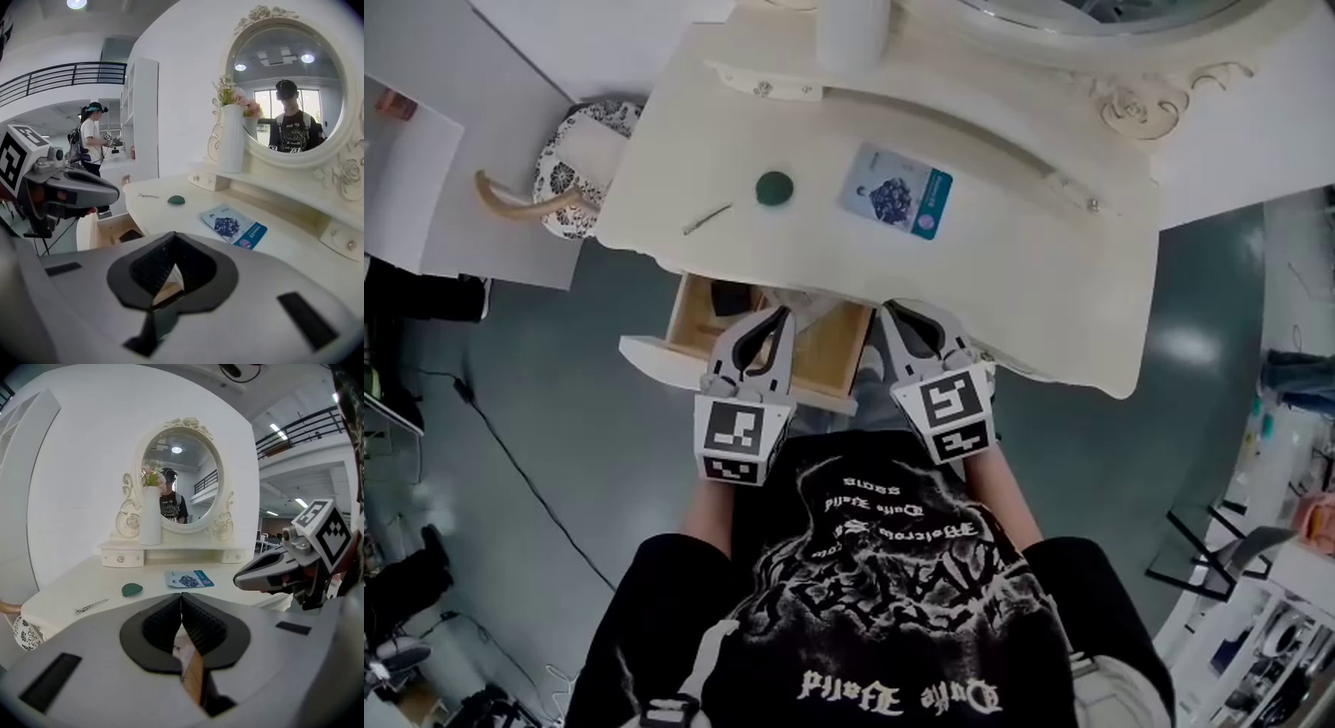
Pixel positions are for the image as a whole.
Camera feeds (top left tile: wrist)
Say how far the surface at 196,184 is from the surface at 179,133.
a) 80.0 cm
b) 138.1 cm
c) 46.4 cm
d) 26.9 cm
c) 46.4 cm
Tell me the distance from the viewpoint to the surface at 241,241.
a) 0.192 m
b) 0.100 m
a) 0.192 m
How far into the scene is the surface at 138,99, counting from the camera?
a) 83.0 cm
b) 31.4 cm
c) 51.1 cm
a) 83.0 cm
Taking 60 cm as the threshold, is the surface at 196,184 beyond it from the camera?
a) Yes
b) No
b) No
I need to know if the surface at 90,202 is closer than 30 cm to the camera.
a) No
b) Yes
b) Yes
